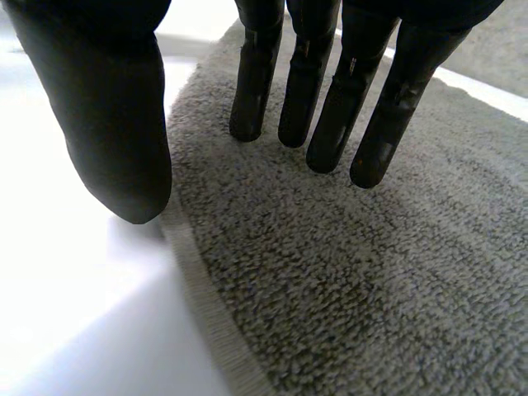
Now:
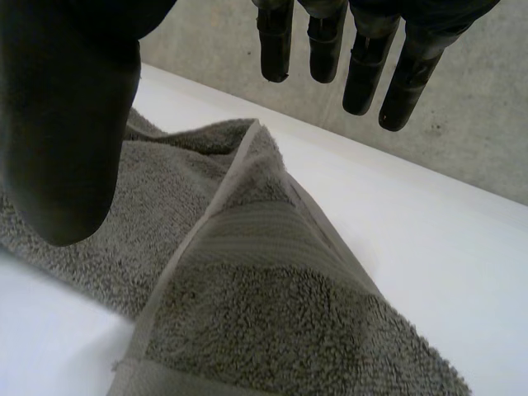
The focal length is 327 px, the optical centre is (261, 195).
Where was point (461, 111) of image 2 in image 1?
out of view
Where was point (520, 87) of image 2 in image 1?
out of view
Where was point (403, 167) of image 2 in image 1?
[493, 92]
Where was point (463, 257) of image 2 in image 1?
out of view
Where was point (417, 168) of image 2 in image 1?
[508, 95]
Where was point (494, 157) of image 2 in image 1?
out of view
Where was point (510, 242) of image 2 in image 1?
out of view
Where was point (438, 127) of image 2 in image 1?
out of view
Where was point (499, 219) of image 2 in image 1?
out of view
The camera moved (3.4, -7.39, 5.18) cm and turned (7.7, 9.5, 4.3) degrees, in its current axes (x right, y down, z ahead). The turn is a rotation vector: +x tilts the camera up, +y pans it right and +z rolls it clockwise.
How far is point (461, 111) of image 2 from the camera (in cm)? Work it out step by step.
In image 1: out of view, so can't triangulate
Depth ≈ 56.7 cm
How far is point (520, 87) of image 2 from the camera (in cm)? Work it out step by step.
In image 1: out of view, so can't triangulate
Depth ≈ 52.1 cm
